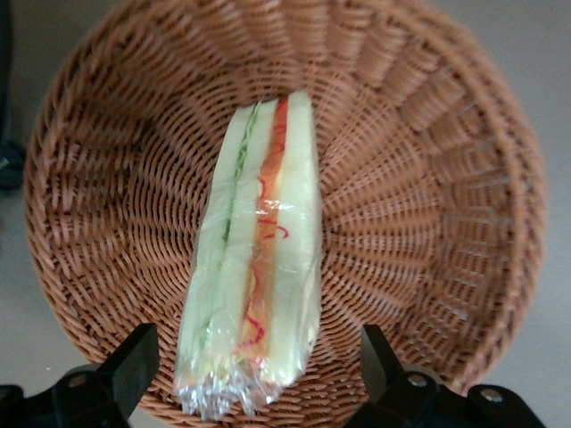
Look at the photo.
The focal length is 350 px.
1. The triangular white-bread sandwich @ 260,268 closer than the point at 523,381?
yes
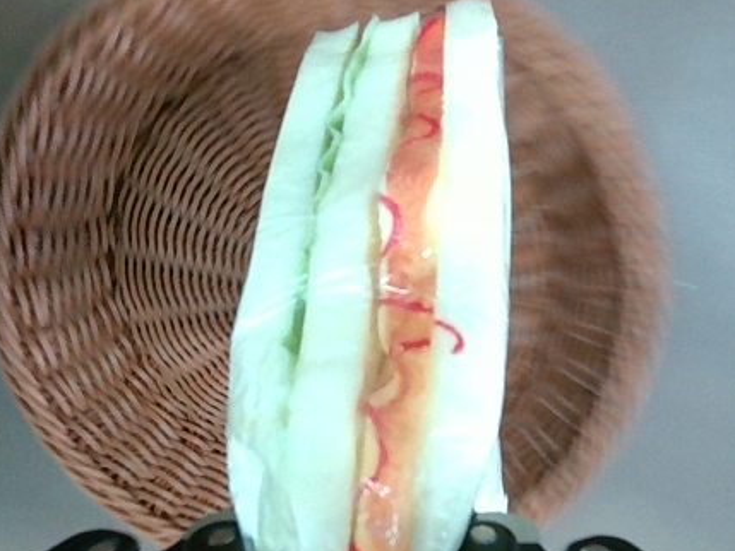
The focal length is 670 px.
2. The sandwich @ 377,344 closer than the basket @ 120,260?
yes
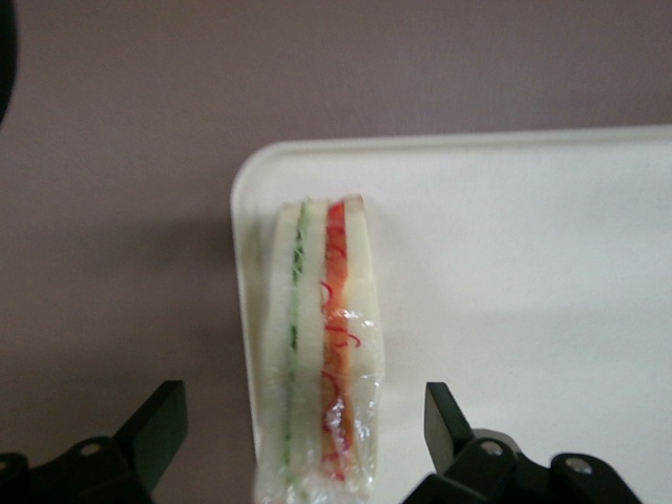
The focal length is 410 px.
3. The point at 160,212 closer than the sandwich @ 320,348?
no
